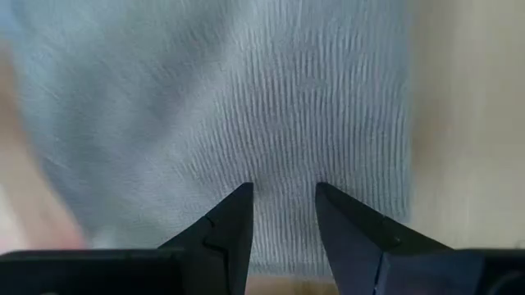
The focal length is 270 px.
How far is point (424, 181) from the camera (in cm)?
10.8
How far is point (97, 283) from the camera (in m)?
0.035
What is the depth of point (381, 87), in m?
0.097
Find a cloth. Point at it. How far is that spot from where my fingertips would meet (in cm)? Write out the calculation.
Where the fingertips would meet: at (289, 196), depth ≈ 11.0 cm
Cloth: at (194, 97), depth ≈ 10.4 cm
Ahead = object depth - fingertip depth = 10.4 - 11.0 = -0.6 cm
Right of the fingertips ≈ -3.8 cm
Down from the fingertips ≈ -4.0 cm
Distance = √(ahead² + right² + down²) = √((-0.6)² + (-3.8)² + (-4.0)²) = 5.5 cm
